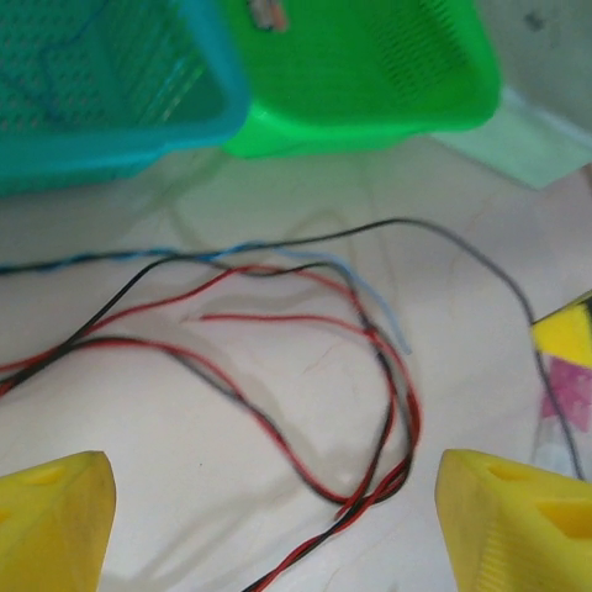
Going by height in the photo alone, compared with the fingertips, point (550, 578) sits lower.
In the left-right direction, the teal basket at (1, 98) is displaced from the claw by 17 centimeters left.
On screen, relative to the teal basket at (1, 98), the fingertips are lower.
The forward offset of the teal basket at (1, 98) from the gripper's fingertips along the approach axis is 26 centimeters.
